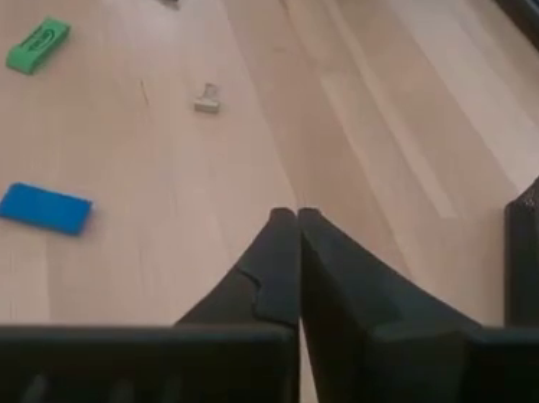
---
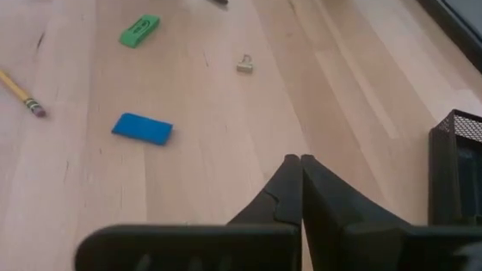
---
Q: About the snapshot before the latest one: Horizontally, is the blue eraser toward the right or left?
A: Left.
